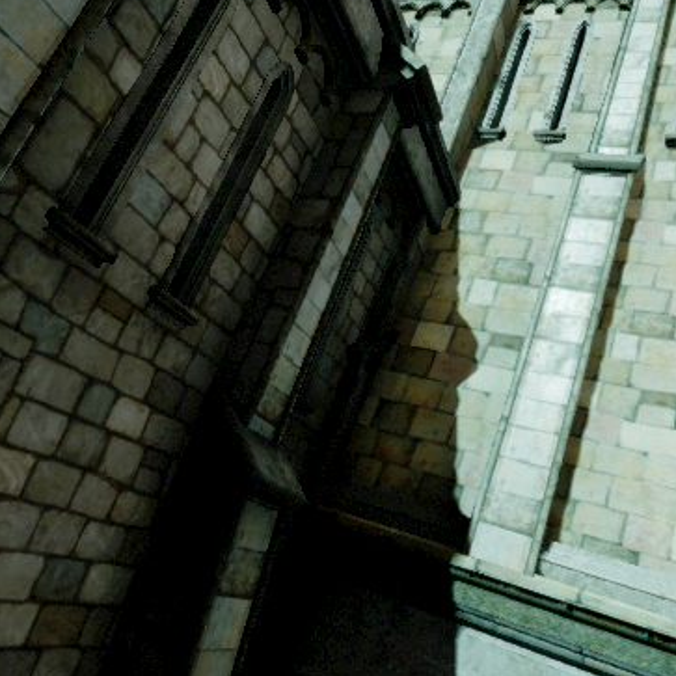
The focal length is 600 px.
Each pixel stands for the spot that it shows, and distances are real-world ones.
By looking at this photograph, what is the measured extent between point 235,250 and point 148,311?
3.50ft

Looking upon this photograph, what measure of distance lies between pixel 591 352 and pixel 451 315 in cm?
194

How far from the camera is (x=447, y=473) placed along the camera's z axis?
700 cm

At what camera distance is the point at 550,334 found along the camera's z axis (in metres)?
6.86

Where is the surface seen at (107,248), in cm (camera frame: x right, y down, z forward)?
(-152, -59, 427)

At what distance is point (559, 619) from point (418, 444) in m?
2.60

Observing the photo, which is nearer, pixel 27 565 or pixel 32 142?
pixel 32 142

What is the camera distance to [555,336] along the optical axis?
22.4 feet

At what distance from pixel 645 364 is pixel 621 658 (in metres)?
3.28

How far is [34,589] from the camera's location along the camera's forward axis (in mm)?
4207

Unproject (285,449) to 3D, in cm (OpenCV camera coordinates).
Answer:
(-53, 126, 675)

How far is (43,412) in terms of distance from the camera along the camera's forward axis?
4145mm

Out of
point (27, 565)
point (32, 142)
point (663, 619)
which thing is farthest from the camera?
point (663, 619)

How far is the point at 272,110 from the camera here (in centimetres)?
572

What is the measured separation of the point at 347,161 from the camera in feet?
20.2

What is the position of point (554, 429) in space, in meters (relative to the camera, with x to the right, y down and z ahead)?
(2.40, 1.01, 6.28)

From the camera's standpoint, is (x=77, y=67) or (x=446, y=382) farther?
(x=446, y=382)

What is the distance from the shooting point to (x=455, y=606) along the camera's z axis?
5.96 metres

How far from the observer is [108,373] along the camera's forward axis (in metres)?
4.57

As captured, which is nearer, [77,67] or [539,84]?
[77,67]

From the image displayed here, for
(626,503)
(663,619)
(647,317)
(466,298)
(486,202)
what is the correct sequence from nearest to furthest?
1. (663,619)
2. (626,503)
3. (647,317)
4. (466,298)
5. (486,202)

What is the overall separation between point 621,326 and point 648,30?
5.04 meters

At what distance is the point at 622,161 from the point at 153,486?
270 inches
